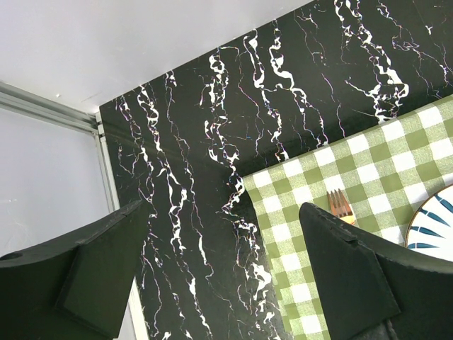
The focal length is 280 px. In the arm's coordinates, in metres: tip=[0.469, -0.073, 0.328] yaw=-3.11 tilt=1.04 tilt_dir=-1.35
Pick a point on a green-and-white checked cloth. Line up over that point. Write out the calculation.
Green-and-white checked cloth: pixel (387, 168)
Spot straight below the gripper: (284, 212)
Gap right in the picture: about 0.152 m
Gap up in the picture: about 0.065 m
Picture right, in the arm's axes = (cos(yaw), sin(yaw)) = (cos(-3.11), sin(-3.11)) = (-1.000, -0.032)
Picture up, in the arm's axes = (-sin(yaw), cos(yaw)) = (0.032, -1.000)
Move = gap right * picture right + gap up * picture up = 0.152 * (-1.000, -0.032) + 0.065 * (0.032, -1.000) = (-0.150, -0.070) m
Goal = tip + move = (0.469, -0.073) + (-0.150, -0.070) = (0.319, -0.143) m
Distance to move = sqrt((-0.150)^2 + (-0.070)^2) = 0.166 m
Lined up before the move (within 0.02 m)? 0.166 >= 0.02, so no
